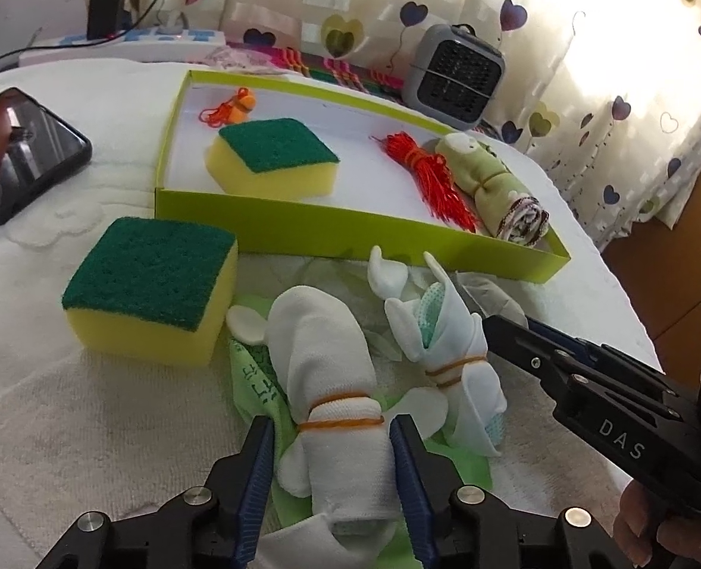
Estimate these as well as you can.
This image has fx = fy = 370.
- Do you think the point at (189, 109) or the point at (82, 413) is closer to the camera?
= point at (82, 413)
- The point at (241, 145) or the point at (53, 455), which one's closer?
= point at (53, 455)
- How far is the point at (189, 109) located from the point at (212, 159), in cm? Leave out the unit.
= 8
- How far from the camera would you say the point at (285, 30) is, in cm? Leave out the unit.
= 43
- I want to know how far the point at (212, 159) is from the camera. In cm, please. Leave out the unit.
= 19
